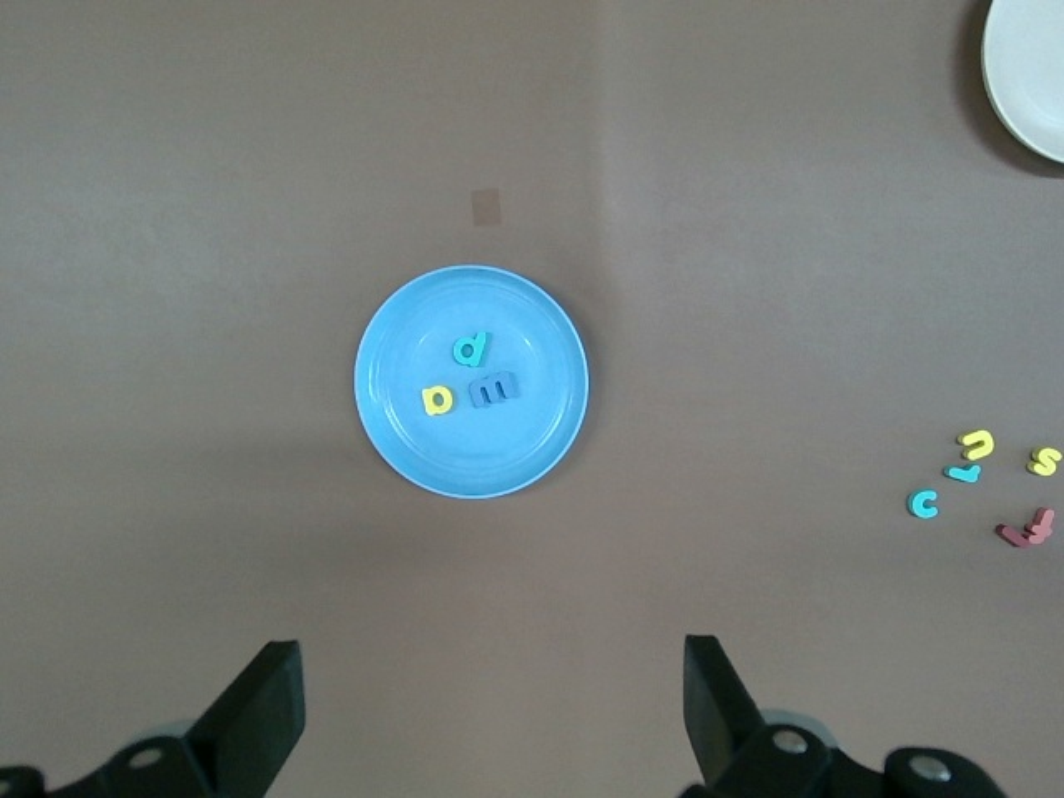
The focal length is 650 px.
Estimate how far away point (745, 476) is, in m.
0.572
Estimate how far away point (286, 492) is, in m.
0.585
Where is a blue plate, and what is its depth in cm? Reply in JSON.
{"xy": [471, 364], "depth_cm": 55.8}
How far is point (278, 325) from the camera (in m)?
0.567
